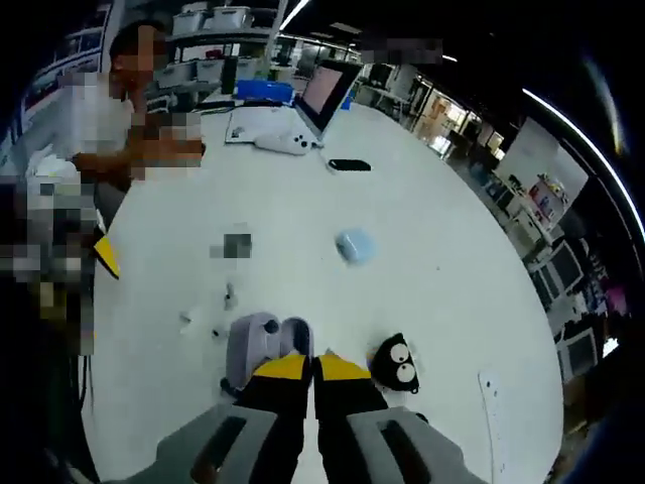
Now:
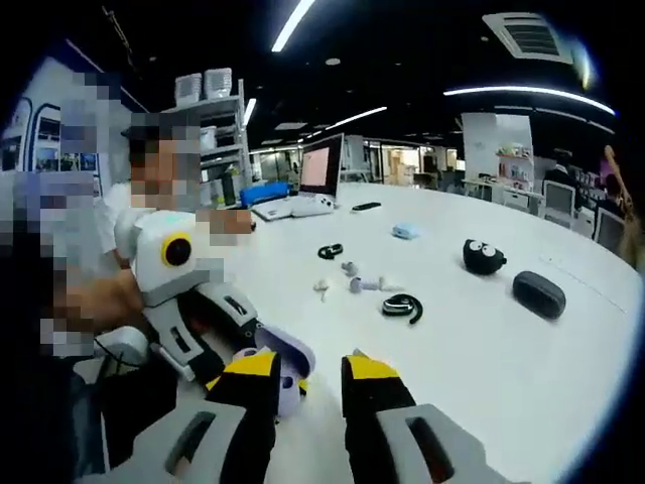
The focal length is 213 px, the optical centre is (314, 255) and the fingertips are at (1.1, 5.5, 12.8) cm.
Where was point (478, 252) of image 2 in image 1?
[394, 367]
